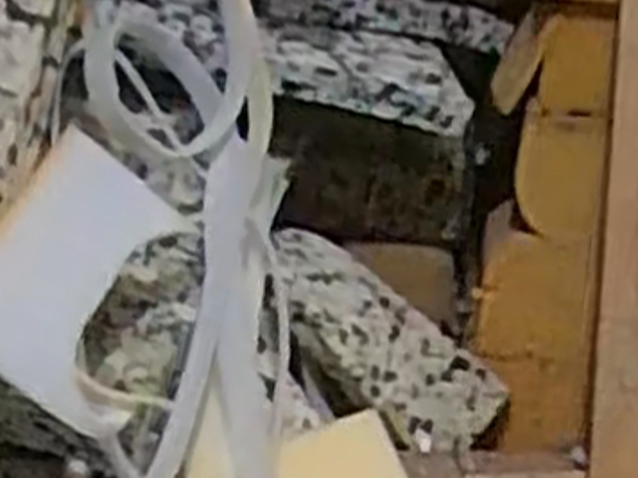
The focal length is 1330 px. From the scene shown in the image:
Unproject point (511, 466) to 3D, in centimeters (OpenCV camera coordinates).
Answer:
(18.2, 21.5, 123.8)

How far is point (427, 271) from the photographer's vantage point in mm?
1352

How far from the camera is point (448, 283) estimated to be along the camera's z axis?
136.3cm

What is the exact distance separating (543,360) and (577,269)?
0.13 metres

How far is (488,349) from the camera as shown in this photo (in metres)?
1.36

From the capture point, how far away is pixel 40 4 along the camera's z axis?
3.171 ft

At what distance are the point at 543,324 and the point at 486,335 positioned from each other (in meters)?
0.08

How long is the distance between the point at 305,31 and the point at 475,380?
0.37 meters

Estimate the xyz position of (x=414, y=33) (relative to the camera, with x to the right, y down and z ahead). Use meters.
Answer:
(0.094, -0.199, 1.300)

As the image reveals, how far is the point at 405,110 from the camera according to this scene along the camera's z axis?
1218 millimetres

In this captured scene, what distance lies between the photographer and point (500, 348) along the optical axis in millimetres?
1346

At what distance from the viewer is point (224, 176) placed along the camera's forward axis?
3.644 ft

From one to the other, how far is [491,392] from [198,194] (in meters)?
0.34

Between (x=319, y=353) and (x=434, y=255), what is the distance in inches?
6.40

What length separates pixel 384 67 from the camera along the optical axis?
119.8 cm

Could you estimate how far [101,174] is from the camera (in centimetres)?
104.1

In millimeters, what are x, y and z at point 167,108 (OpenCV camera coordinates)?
(-128, -111, 1156)
